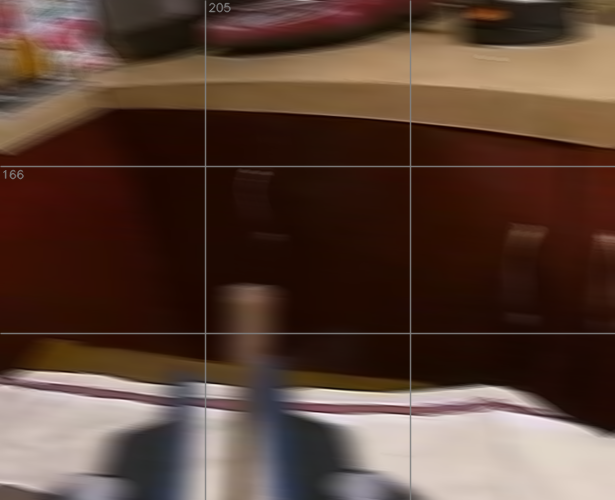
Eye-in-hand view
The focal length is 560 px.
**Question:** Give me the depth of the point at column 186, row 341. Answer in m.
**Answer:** 1.068 m

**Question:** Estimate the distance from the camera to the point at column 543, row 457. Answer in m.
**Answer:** 0.355 m

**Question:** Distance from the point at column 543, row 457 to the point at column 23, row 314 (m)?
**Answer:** 0.766 m

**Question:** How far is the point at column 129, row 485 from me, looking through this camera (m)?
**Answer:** 0.081 m

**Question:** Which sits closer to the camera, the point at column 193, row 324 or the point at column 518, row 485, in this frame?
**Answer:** the point at column 518, row 485

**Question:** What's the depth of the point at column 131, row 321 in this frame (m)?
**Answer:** 0.977 m

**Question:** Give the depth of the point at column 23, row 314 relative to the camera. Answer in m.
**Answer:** 0.804 m

